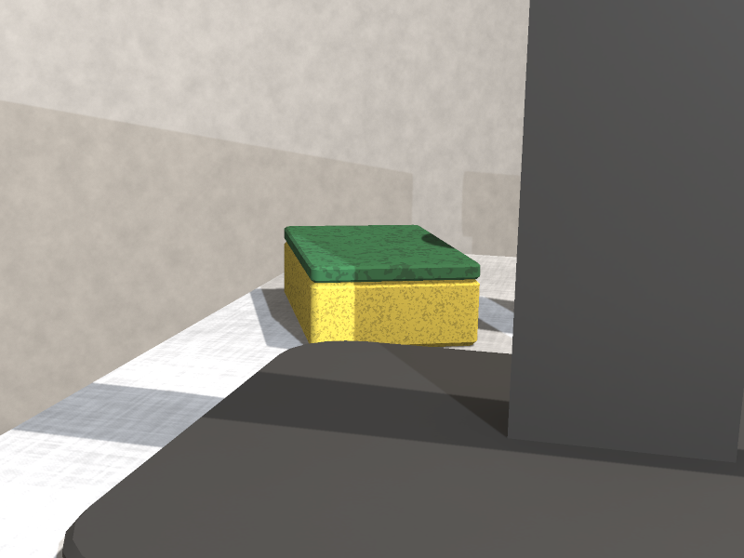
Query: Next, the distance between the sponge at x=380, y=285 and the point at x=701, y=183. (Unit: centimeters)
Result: Close to 15.2 cm.
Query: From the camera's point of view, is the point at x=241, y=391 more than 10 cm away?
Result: yes
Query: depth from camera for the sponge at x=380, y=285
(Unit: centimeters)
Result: Close to 34.9 cm.
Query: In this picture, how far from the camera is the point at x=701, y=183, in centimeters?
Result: I'd say 21.8 cm.
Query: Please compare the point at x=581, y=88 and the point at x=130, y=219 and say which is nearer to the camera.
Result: The point at x=581, y=88 is nearer the lens.
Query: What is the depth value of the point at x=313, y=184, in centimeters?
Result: About 292.5 cm from the camera.
